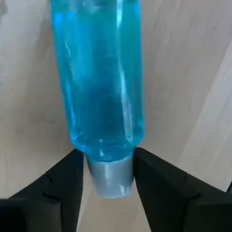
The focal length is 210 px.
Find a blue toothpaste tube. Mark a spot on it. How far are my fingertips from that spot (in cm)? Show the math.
Where the fingertips would meet: pixel (107, 154), depth ≈ 11.0 cm
Blue toothpaste tube: pixel (100, 84), depth ≈ 8.2 cm
Forward = object depth - fingertip depth = 8.2 - 11.0 = -2.8 cm
Right of the fingertips ≈ -0.5 cm
Down from the fingertips ≈ -3.2 cm
Total distance = √(forward² + right² + down²) = √((-2.8)² + (-0.5)² + (-3.2)²) = 4.3 cm
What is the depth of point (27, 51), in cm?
9.7
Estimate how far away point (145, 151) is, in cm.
10.0
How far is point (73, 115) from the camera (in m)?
0.089
